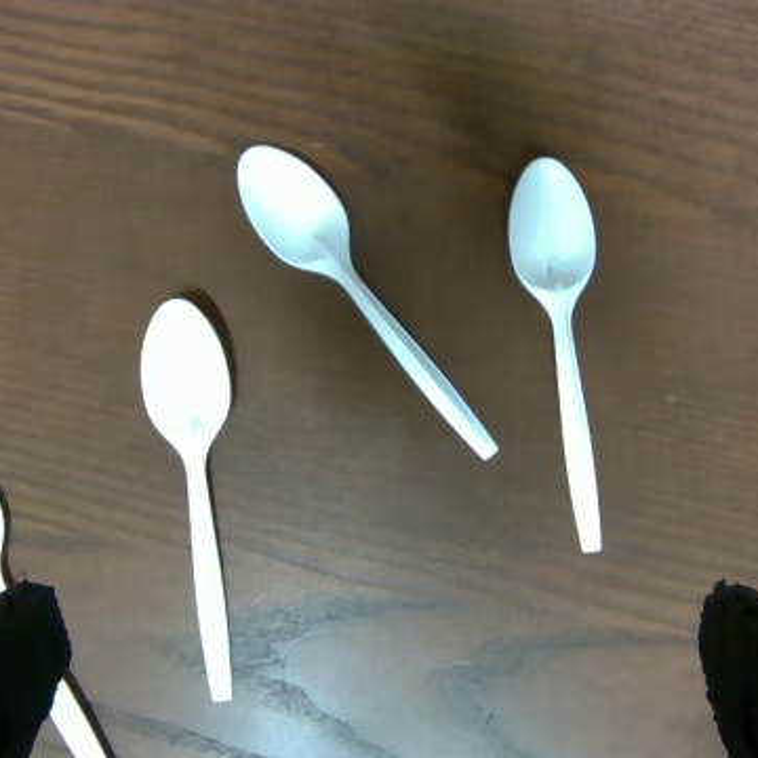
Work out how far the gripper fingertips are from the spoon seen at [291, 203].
Around 236 mm, I'd say.
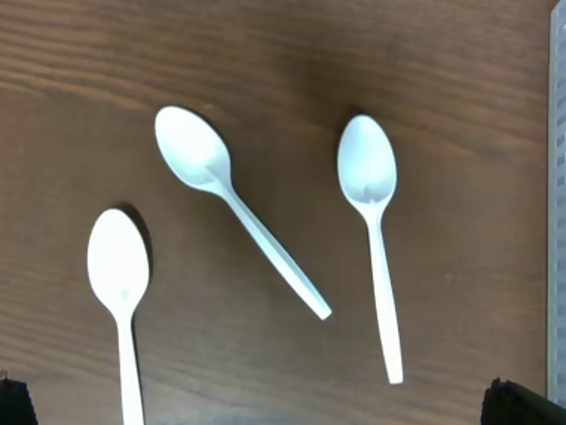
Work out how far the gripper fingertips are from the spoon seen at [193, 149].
Around 240 mm, I'd say.
